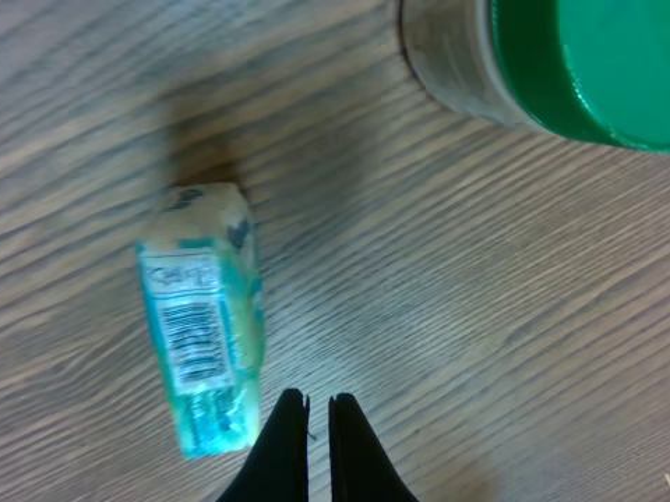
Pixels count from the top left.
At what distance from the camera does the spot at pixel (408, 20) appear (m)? 0.143 m
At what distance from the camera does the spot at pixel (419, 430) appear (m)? 0.221 m
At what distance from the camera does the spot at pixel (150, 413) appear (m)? 0.189 m
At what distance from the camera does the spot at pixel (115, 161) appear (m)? 0.150 m
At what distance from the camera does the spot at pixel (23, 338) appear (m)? 0.167 m
